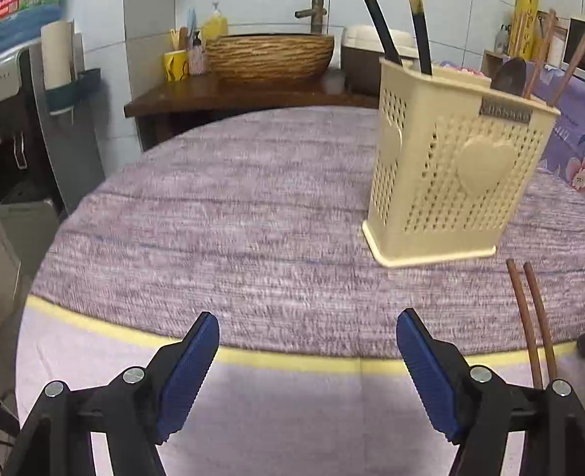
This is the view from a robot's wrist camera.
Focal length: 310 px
farther from camera (the cream perforated utensil holder seen at (x=451, y=170) vs the woven basin seen at (x=270, y=56)) - the woven basin
real distance the dark spoon seen at (x=508, y=73) to the round purple-clothed table seen at (x=228, y=219) - 29 cm
the round purple-clothed table seen at (x=228, y=219) rearward offset from the dark spoon seen at (x=508, y=73) - 11 cm
d(the cream perforated utensil holder seen at (x=451, y=170), the woven basin seen at (x=270, y=56)) - 64 cm
